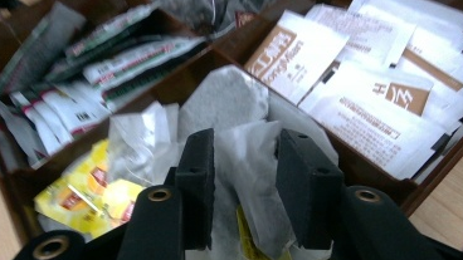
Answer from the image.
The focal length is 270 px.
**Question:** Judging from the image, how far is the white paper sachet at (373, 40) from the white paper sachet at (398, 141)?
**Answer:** 2.8 inches

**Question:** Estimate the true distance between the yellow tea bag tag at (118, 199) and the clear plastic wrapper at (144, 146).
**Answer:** 1.1 inches

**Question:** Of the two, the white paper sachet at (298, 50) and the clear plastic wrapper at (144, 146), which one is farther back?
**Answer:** The white paper sachet

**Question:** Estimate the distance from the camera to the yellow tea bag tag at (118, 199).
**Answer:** 4.5 inches

